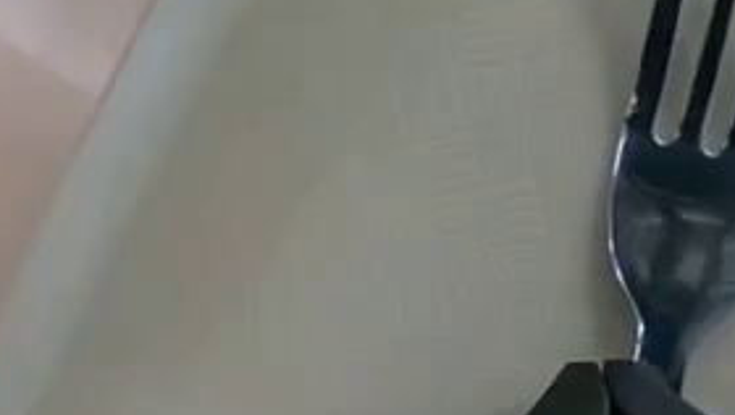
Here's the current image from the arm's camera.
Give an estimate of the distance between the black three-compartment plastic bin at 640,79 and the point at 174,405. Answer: I don't see any black three-compartment plastic bin in this image.
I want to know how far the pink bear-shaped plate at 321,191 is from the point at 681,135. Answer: The camera can't see the pink bear-shaped plate from here.
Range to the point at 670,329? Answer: 10.0 cm.
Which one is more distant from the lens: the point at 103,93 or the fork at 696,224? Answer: The point at 103,93.
